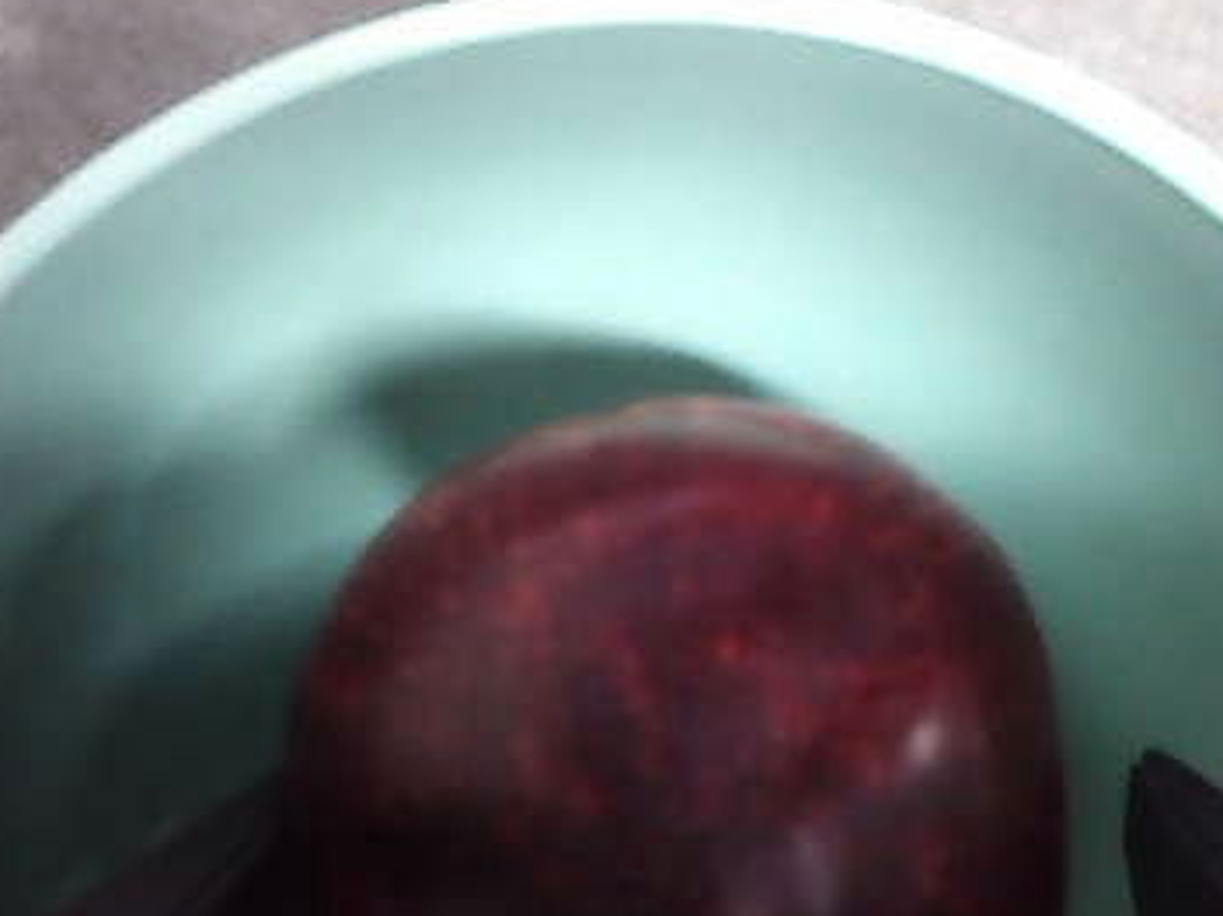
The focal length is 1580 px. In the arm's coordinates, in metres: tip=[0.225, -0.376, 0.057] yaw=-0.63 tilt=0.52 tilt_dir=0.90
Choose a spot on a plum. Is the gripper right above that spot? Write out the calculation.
Plum: pixel (674, 816)
Going straight down, the gripper lands at: (739, 807)
Offset right in the picture ≈ -0.005 m
Offset up in the picture ≈ 0.001 m
Picture right, in the arm's axes = (cos(yaw), sin(yaw)) = (cos(-0.63), sin(-0.63)) = (0.808, -0.589)
Picture up, in the arm's axes = (-sin(yaw), cos(yaw)) = (0.589, 0.808)
Move = offset right × picture right + offset up × picture up = -0.005 × (0.808, -0.589) + 0.001 × (0.589, 0.808) = (-0.003, 0.004) m
Goal = tip + move = (0.225, -0.376) + (-0.003, 0.004) = (0.222, -0.372) m
Distance to move = √((-0.003)² + 0.004²) = 0.005 m
Lined up (within 0.02 m)? 0.005 < 0.02, so yes
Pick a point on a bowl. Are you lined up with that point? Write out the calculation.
Bowl: pixel (628, 168)
Going straight down, the gripper lands at: (739, 807)
Offset right in the picture ≈ -0.008 m
Offset up in the picture ≈ 0.052 m
Picture right, in the arm's axes = (cos(yaw), sin(yaw)) = (cos(-0.63), sin(-0.63)) = (0.808, -0.589)
Picture up, in the arm's axes = (-sin(yaw), cos(yaw)) = (0.589, 0.808)
Move = offset right × picture right + offset up × picture up = -0.008 × (0.808, -0.589) + 0.052 × (0.589, 0.808) = (0.024, 0.047) m
Goal = tip + move = (0.225, -0.376) + (0.024, 0.047) = (0.249, -0.329) m
Distance to move = √(0.024² + 0.047²) = 0.053 m
Lined up (within 0.02 m)? 0.053 ≥ 0.02, so no
